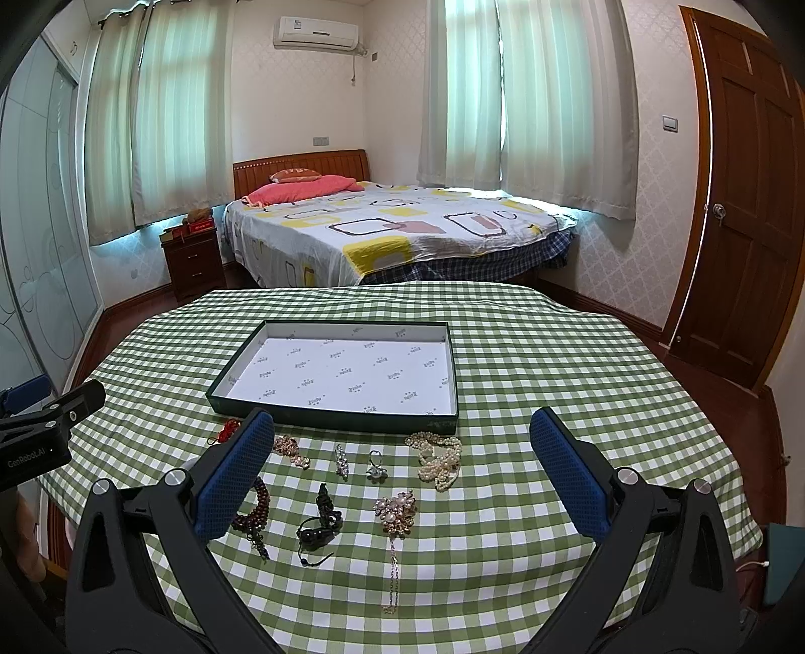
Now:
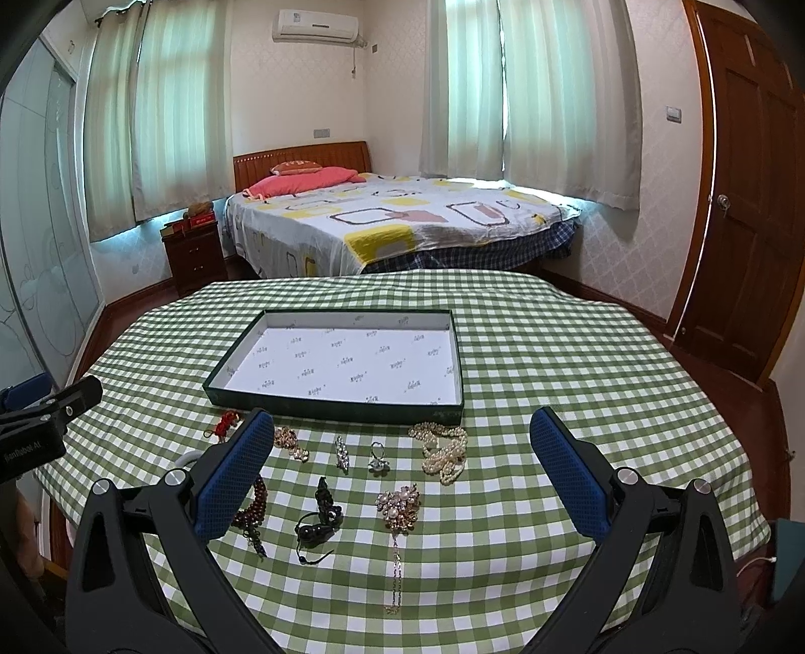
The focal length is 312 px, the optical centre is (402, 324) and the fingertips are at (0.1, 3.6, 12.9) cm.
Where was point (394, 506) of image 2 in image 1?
[391, 511]
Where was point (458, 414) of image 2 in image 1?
[452, 424]
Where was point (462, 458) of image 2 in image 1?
[456, 466]
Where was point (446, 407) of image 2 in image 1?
[441, 417]
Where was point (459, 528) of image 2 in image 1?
[453, 533]
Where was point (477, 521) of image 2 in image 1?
[470, 526]
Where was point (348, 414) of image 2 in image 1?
[347, 424]
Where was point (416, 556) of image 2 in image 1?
[412, 559]
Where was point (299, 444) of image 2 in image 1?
[300, 452]
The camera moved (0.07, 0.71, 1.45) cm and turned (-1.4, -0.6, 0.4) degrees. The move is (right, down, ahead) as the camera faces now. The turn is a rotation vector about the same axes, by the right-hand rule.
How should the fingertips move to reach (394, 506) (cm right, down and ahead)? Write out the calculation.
Match in image 1: (391, 511)
Lens distortion: too large to triangulate
Depth ≈ 23.9 cm
Right of the camera ≈ -0.7 cm
Down from the camera ≈ 16.0 cm
From the fingertips = (right, down, depth) - fingertips = (-0.7, 16.0, 23.9) - (0.1, 3.6, 12.9) = (-0.8, 12.4, 11.0) cm
If I closed now, would that point be between the fingertips? no
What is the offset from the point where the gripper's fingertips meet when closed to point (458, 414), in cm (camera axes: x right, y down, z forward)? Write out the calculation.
Match in image 1: (452, 424)
Lens distortion: small
With the camera's turn undone = (452, 424) rotated by (1.4, 0.6, -0.4) degrees = (456, 415)
Disparity in x = 456 - 458 = -2 px, too small to triangulate
Depth ≈ 32.2 cm
Right of the camera ≈ 6.0 cm
Down from the camera ≈ 9.7 cm
From the fingertips = (right, down, depth) - fingertips = (6.0, 9.7, 32.2) - (0.1, 3.6, 12.9) = (5.9, 6.1, 19.3) cm
If I closed now, would that point be between the fingertips? no
